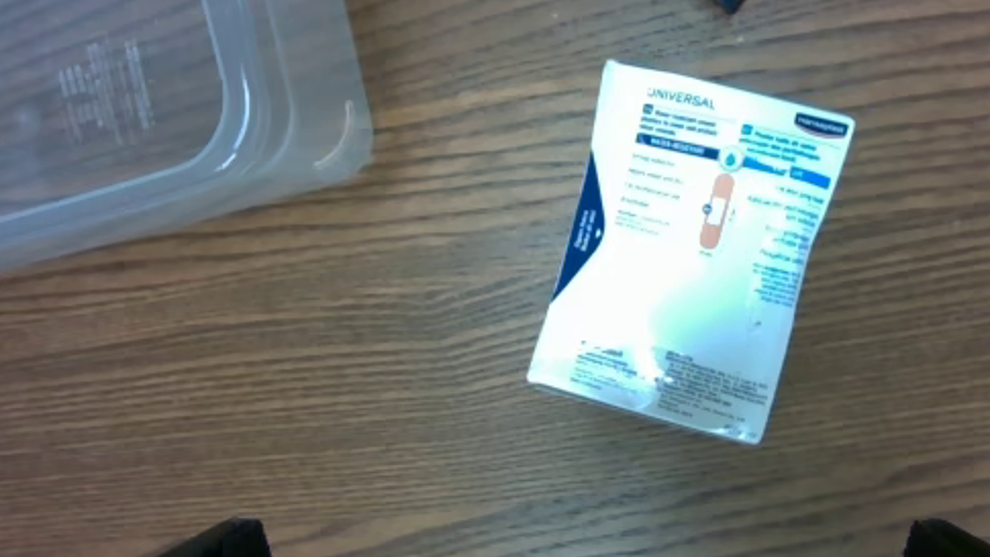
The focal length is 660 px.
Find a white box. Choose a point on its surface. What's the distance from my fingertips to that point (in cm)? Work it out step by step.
Where the fingertips would meet: pixel (574, 556), depth: about 9.5 cm
White box: pixel (715, 156), depth: about 20.6 cm
Ahead = object depth - fingertip depth = 20.6 - 9.5 = 11.1 cm
Right of the fingertips: about 4.4 cm
Down from the fingertips: about -8.4 cm
Total distance = sqrt(ahead^2 + right^2 + down^2) = sqrt(11.1^2 + 4.4^2 + (-8.4)^2) = 14.6 cm
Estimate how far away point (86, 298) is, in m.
0.286
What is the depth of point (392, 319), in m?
0.268
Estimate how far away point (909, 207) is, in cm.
23.5
